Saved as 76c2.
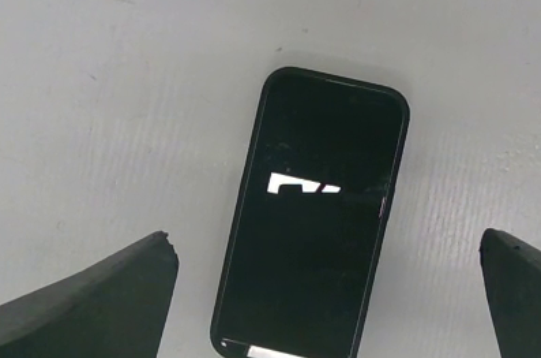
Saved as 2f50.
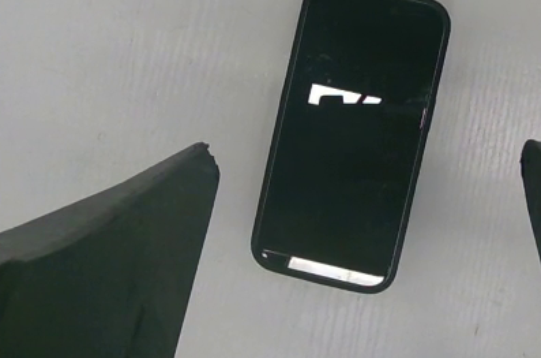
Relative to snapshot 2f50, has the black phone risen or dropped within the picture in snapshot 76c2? dropped
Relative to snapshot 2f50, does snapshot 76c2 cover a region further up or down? up
